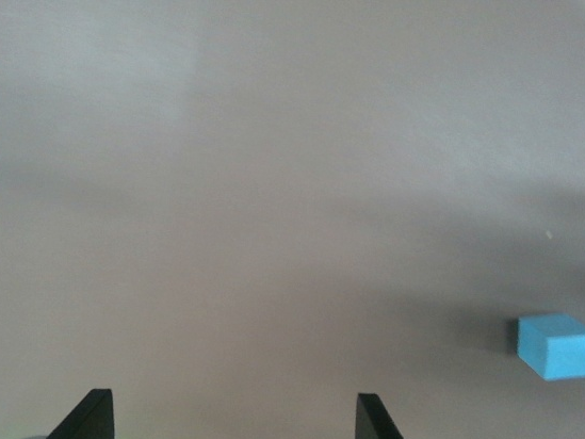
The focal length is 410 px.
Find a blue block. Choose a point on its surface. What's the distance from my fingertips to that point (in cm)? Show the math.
Where the fingertips would meet: pixel (235, 416), depth ≈ 16.4 cm
Blue block: pixel (555, 345), depth ≈ 49.4 cm
Forward = object depth - fingertip depth = 49.4 - 16.4 = 33.0 cm
Right of the fingertips ≈ 36.6 cm
Down from the fingertips ≈ 4.1 cm
Distance = sqrt(forward^2 + right^2 + down^2) = sqrt(33.0^2 + 36.6^2 + 4.1^2) = 49.5 cm
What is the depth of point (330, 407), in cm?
60.3
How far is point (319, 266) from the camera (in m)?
0.545
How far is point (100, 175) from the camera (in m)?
0.522
